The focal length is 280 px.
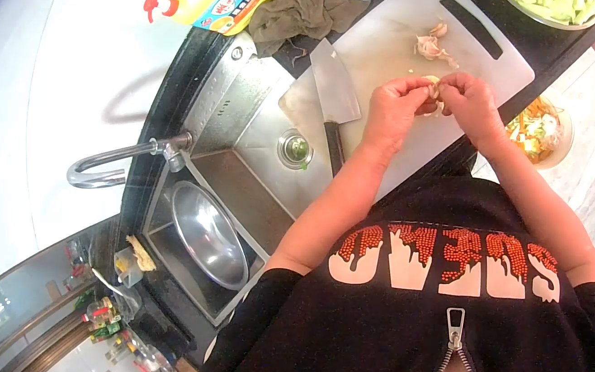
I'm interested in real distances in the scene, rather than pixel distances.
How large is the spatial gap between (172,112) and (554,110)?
124.0cm

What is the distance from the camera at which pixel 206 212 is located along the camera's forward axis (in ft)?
3.19

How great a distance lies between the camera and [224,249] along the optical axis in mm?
918

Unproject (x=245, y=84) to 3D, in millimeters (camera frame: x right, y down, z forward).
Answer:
(-138, -250, 658)

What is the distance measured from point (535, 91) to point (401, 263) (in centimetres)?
39.8

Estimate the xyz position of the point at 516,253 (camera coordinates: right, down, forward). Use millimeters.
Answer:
(181, 56, 176)

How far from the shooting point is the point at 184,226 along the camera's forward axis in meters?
0.94

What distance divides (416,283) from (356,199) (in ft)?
0.52

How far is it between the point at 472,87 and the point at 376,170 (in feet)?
0.55

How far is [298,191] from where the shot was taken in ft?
2.58

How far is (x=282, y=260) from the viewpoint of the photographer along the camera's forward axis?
0.35 metres

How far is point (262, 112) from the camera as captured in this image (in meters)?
0.80

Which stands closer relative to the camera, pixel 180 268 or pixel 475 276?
pixel 475 276

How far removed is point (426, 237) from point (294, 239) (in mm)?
176

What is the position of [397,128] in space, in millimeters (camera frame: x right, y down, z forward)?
(120, -72, 322)

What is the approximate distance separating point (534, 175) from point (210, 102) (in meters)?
0.67

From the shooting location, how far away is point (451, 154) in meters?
0.41

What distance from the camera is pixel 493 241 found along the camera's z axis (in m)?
0.19

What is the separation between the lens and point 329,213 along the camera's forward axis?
0.34 metres

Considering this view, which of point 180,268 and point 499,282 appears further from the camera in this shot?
point 180,268
